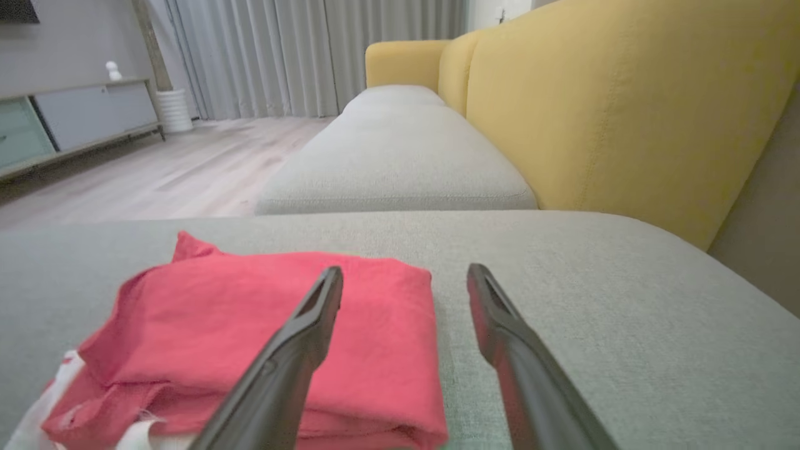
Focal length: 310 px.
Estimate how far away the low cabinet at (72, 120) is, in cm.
175.0
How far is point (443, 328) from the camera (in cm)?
21.7
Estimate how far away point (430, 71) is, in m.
2.389
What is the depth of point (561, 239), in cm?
33.7
